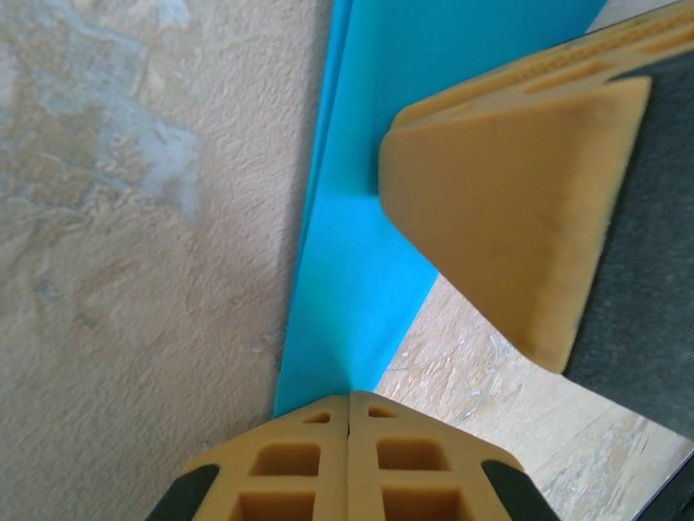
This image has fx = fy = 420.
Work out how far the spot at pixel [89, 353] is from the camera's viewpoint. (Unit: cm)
6 cm
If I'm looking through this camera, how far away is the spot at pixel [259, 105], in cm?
6 cm
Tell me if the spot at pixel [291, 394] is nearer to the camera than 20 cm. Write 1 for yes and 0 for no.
1
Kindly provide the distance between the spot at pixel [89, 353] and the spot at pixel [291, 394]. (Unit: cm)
4 cm
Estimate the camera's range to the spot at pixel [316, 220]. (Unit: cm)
7 cm
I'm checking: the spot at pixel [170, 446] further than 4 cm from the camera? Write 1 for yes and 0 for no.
1
